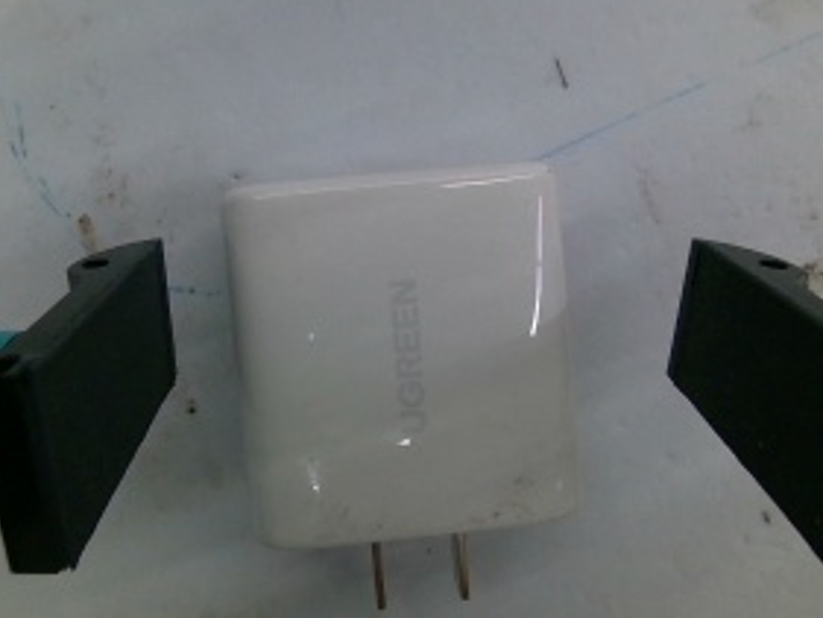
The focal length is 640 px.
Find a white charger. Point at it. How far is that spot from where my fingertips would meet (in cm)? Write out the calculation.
Where the fingertips would meet: at (420, 308), depth ~ 11.4 cm
White charger: at (402, 309), depth ~ 8.4 cm
Forward = object depth - fingertip depth = 8.4 - 11.4 = -3.0 cm
Right of the fingertips ~ -0.5 cm
Down from the fingertips ~ -0.2 cm
Straight-line distance = sqrt(forward**2 + right**2 + down**2) = sqrt((-3.0)**2 + (-0.5)**2 + (-0.2)**2) = 3.0 cm
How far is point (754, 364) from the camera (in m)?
0.077
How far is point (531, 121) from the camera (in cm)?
11.1
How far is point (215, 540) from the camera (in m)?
0.110
